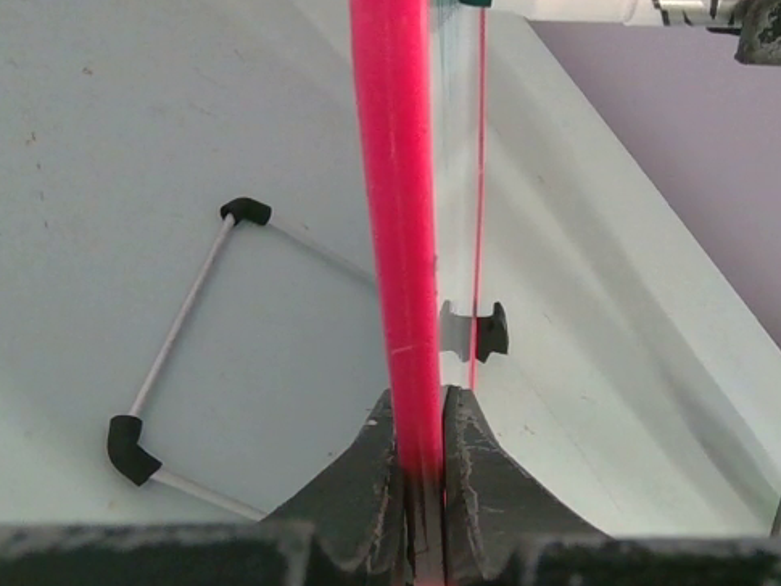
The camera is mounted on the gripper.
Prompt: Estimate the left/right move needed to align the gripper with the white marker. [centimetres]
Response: 4.5 centimetres right.

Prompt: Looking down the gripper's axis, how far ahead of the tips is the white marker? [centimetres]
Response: ~5.6 centimetres.

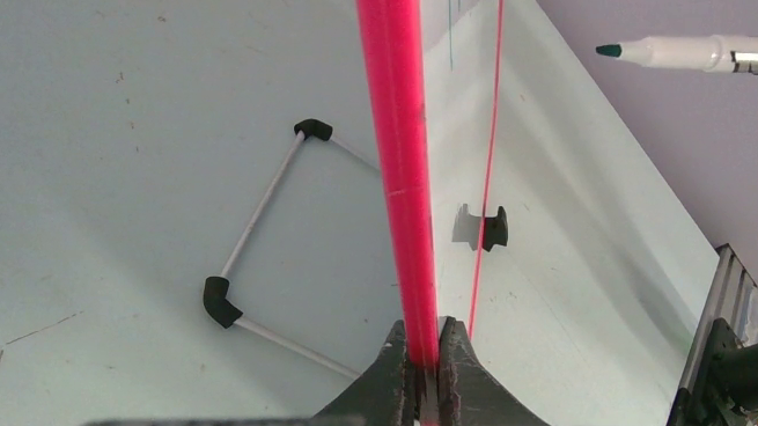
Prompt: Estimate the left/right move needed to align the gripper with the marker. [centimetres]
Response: 9.0 centimetres right.

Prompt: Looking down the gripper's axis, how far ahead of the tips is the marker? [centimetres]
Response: ~6.8 centimetres.

